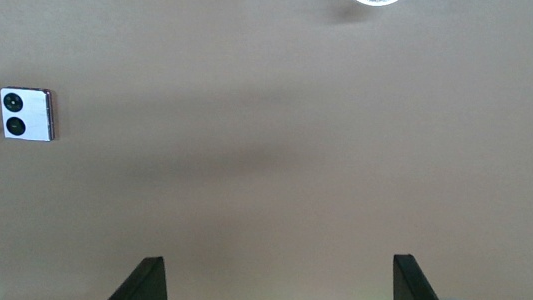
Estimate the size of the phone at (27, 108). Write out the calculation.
True span ~ 8.7 cm
Opposite edges: (27, 88), (27, 140)
Span in the image = 140 - 88 = 52 px
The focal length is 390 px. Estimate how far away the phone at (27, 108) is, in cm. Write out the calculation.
Distance = focal length * true span / span in the image = 390 * 8.7 / 52 = 65.2 cm
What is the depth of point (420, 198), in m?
0.658
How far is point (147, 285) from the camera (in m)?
0.131
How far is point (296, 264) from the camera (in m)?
0.694
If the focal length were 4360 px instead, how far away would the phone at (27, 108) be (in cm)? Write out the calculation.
Distance = focal length * true span / span in the image = 4360 * 8.7 / 52 = 729.5 cm
